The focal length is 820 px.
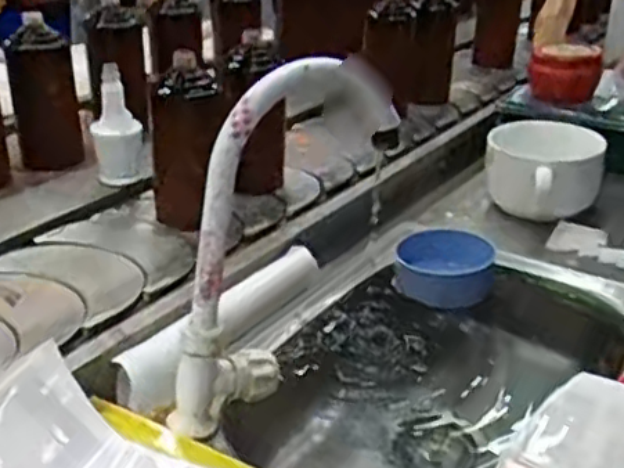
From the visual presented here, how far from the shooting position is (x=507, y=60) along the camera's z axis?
1.67 meters

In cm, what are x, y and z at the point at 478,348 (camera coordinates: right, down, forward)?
(17.0, 11.7, 83.2)

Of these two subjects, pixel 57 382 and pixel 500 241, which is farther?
pixel 500 241

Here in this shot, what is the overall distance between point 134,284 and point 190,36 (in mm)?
565

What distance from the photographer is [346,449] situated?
0.75 metres

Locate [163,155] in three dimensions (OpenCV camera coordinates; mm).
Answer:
(-165, -87, 920)

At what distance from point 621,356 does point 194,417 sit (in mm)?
493

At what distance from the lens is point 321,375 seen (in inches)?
29.94

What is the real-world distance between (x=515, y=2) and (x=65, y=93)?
865 millimetres

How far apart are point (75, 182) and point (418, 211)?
1.559ft

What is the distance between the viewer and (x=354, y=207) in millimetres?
884

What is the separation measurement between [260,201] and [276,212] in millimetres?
27

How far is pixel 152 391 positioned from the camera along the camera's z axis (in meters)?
0.69

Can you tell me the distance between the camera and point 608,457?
61.8cm

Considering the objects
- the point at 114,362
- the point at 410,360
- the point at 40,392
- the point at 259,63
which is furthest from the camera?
the point at 259,63

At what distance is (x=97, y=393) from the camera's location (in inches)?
27.90

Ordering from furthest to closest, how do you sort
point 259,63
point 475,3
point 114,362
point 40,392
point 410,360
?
point 475,3 > point 259,63 > point 410,360 > point 114,362 > point 40,392

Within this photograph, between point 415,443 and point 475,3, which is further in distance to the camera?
point 475,3

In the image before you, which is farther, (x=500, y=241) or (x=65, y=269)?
(x=500, y=241)

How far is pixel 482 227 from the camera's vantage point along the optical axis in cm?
109.8

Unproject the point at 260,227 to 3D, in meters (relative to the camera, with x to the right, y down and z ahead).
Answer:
(-0.060, -0.007, 0.960)

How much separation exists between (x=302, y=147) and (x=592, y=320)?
51.6 centimetres

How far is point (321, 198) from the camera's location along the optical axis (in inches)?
39.67
